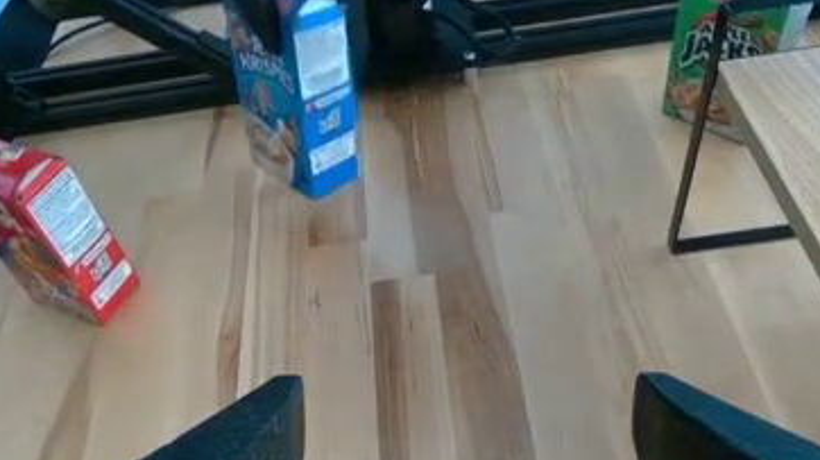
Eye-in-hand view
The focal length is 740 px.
For the shortest reach from an image edge to the red box at (19, 198), should the arm enter from the left or right edge? Left.
Suppose you stand behind the camera facing the same way. Which shoulder, left or right, is the red box at (19, 198) farther from? Right.
